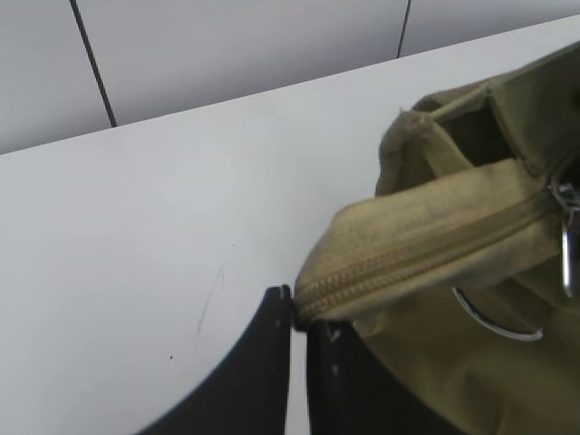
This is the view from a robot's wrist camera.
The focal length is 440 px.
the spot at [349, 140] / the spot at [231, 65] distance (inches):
6.3
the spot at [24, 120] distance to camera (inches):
17.0
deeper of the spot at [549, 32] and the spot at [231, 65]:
spot at [549, 32]
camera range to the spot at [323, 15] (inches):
19.8
